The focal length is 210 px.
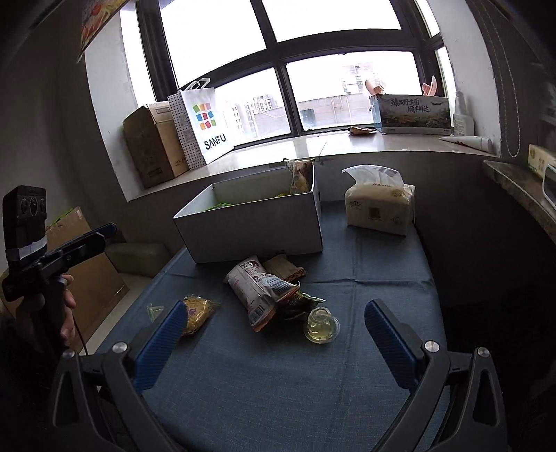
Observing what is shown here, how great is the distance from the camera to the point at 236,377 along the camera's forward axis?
0.737 feet

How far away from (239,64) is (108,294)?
4.335ft

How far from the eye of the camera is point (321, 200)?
1.880ft

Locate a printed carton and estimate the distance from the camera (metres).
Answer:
(413,114), 0.557 metres

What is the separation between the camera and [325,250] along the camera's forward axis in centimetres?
39.2

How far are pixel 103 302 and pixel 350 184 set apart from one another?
3.603 feet

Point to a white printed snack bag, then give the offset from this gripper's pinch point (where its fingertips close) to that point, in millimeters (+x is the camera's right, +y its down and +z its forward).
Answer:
[259,288], offset (-20, 25, 141)

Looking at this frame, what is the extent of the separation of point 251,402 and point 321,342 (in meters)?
0.114

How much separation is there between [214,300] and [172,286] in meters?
0.133

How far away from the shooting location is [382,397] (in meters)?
0.156

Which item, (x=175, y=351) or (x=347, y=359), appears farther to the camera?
(x=175, y=351)

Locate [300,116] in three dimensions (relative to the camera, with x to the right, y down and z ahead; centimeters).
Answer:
(13.3, -63.6, 96.0)

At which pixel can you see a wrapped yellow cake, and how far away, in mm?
(198, 311), 311 mm

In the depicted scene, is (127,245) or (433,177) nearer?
(433,177)

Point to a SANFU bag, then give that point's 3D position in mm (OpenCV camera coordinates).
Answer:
(205, 125), at (-339, -568, 904)

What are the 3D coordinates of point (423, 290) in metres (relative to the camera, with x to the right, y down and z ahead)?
(0.218, 0.073, 0.250)

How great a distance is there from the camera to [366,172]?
1.220 ft

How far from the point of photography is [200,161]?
2.994 ft

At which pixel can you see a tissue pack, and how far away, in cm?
[380,203], 36.1 cm

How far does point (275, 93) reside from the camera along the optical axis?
3.015 ft

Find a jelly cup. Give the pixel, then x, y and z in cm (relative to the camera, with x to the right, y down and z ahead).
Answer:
(321, 325), at (6.0, 10.7, 25.0)

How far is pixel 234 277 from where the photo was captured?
0.317 meters

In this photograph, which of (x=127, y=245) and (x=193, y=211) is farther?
(x=127, y=245)
